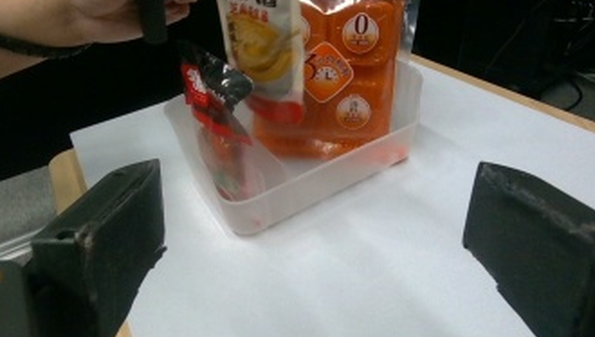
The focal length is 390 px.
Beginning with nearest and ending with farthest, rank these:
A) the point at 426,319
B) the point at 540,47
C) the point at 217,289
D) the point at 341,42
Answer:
the point at 426,319, the point at 217,289, the point at 341,42, the point at 540,47

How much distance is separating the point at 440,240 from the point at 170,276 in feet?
0.77

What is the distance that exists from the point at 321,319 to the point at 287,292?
3.5cm

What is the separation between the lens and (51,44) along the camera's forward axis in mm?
358

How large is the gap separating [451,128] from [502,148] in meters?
0.06

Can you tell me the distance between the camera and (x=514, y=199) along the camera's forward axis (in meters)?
0.08

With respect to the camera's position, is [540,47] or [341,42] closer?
[341,42]

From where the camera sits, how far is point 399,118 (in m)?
0.43

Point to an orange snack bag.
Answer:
[354,65]

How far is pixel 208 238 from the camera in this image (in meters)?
0.36

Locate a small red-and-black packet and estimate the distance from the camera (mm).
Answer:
(215,100), 310 mm

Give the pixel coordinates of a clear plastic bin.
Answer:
(318, 173)

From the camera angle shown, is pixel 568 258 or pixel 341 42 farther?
pixel 341 42

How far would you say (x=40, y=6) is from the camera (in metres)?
0.34

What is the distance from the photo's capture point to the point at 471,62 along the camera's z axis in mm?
1590

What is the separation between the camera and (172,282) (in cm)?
32.8

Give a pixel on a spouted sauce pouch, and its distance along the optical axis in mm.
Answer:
[258, 31], 302 mm

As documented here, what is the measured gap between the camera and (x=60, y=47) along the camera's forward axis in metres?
0.36

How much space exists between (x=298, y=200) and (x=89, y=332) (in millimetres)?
307

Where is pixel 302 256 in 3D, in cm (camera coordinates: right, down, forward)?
(0.3, 7.6, 33.9)

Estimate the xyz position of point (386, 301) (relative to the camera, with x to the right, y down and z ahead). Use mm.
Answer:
(67, 100, 299)
